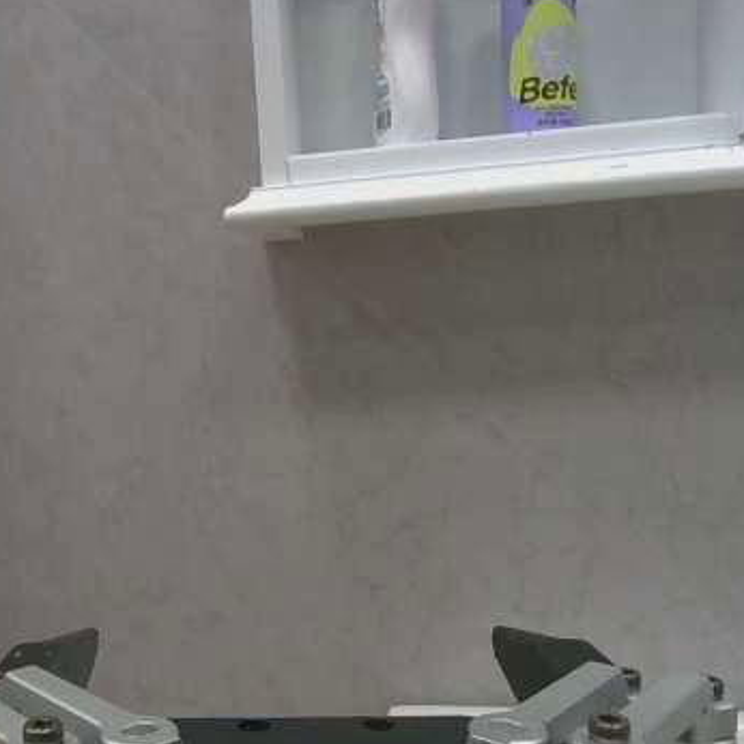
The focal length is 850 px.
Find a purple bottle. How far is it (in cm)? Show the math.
Pixel: (538, 3)
Opposite edges: (502, 31), (575, 28)
Apparent size = √((575 - 502)² + (31 - 28)²) = 73 px
Actual size ≈ 4.3 cm
Distance from the camera = focal length × actual size / apparent size = 850 × 4.3 / 73 = 50.1 cm
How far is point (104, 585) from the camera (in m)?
0.716
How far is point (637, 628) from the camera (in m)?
0.636
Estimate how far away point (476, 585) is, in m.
0.654
